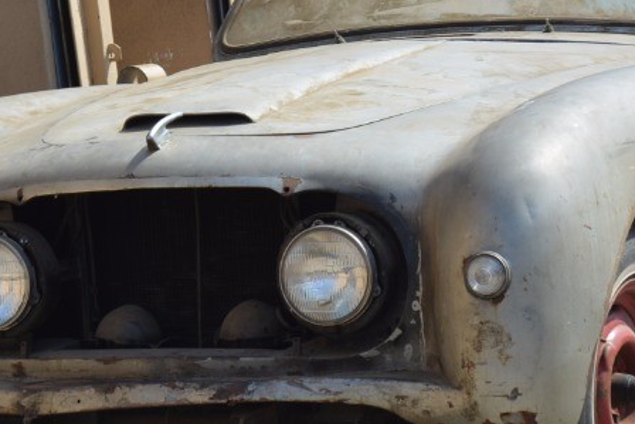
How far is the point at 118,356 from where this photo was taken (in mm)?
3447

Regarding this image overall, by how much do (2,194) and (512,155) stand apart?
1099 millimetres

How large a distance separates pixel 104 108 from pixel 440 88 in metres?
0.80

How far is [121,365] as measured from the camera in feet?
11.3

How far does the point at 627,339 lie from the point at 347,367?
0.67m

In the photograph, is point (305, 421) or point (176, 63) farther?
point (176, 63)

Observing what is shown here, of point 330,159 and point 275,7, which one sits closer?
point 330,159

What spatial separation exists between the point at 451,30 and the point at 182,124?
4.26ft

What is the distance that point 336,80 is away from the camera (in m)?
4.04

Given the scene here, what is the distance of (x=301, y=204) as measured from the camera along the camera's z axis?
139 inches

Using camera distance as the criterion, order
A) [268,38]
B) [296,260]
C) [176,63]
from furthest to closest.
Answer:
1. [176,63]
2. [268,38]
3. [296,260]

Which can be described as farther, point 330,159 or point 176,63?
point 176,63

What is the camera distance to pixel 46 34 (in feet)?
23.1

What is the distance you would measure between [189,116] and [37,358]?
60 centimetres

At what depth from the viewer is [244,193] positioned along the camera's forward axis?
3.58m

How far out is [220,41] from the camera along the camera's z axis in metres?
5.17

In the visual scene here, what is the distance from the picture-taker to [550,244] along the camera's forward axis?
3.18 meters

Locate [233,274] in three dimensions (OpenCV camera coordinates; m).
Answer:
(-0.18, 0.13, 3.59)

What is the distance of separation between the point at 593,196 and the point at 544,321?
0.96 feet

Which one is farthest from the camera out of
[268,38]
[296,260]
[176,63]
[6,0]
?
[176,63]

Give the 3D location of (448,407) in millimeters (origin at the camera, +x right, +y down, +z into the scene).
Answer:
(245, 365, 3170)

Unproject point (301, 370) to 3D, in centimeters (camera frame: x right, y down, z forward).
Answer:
(-3, 31, 330)

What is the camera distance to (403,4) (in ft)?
16.1
